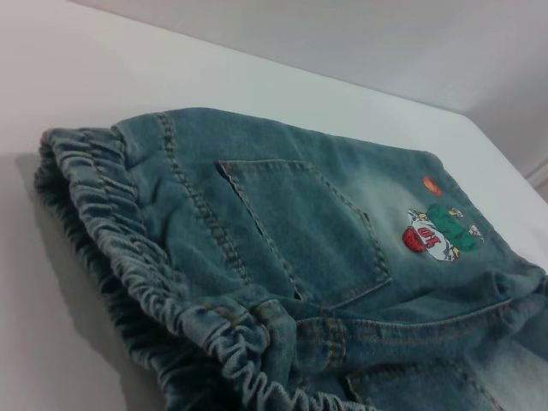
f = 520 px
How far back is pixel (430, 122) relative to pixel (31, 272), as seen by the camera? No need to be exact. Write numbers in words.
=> Twenty inches.
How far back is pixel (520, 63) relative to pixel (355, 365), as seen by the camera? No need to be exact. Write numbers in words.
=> Twenty-two inches.
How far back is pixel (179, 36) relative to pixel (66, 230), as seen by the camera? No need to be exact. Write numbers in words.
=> Eight inches.
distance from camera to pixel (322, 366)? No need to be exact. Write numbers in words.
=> Ten inches.
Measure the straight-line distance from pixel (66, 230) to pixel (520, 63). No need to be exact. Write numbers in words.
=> Thirty-one inches.
